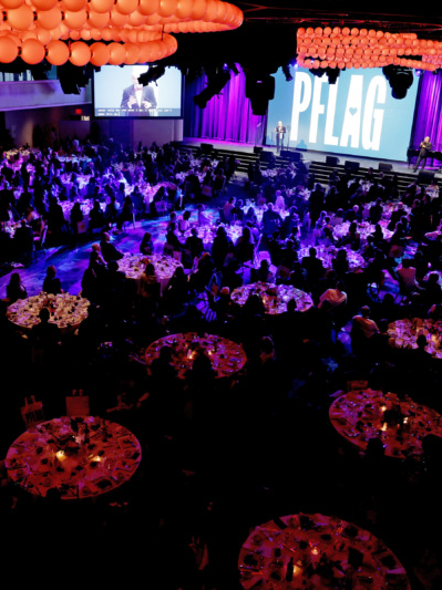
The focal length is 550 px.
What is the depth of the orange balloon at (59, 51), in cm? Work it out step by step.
Endpoints: (57, 39), (57, 65)
True size ≈ 14.4 cm
Apparent size = 65 - 39 = 26 px
Distance from the camera = focal length * true size / apparent size = 550 * 14.4 / 26 = 304.6 cm
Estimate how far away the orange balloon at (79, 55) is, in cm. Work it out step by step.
Endpoints: (80, 41), (80, 66)
True size ≈ 15.4 cm
Apparent size = 66 - 41 = 25 px
Distance from the camera = focal length * true size / apparent size = 550 * 15.4 / 25 = 338.8 cm
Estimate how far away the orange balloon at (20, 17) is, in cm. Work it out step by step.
Endpoints: (6, 17), (34, 17)
True size ≈ 12.0 cm
Apparent size = 34 - 6 = 28 px
Distance from the camera = focal length * true size / apparent size = 550 * 12.0 / 28 = 235.7 cm
